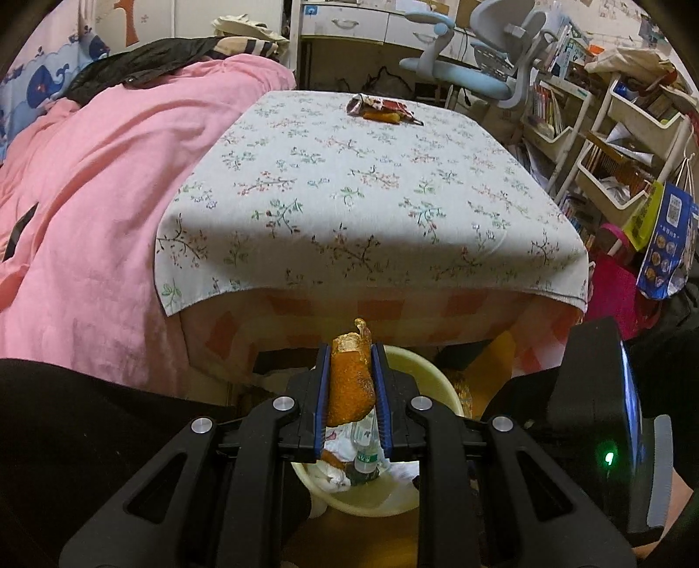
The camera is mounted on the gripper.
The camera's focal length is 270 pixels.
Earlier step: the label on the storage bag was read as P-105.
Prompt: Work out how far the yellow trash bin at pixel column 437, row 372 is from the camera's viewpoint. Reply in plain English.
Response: In this image, the depth of the yellow trash bin at pixel column 437, row 372 is roughly 32 centimetres.

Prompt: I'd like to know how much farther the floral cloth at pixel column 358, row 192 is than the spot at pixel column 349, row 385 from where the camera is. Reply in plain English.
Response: The extra depth of the floral cloth at pixel column 358, row 192 over the spot at pixel column 349, row 385 is 14 centimetres.

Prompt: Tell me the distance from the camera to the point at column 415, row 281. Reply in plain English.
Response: The camera sees the point at column 415, row 281 at a depth of 27 centimetres.

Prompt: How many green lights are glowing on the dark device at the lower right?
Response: There is one glowing green light.

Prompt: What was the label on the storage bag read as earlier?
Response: The label was read as P-105.

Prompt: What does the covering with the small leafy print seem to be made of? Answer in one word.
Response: Fabric

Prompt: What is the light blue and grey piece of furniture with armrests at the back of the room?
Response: A desk chair

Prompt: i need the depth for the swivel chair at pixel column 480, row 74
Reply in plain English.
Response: The camera sees the swivel chair at pixel column 480, row 74 at a depth of 60 centimetres.

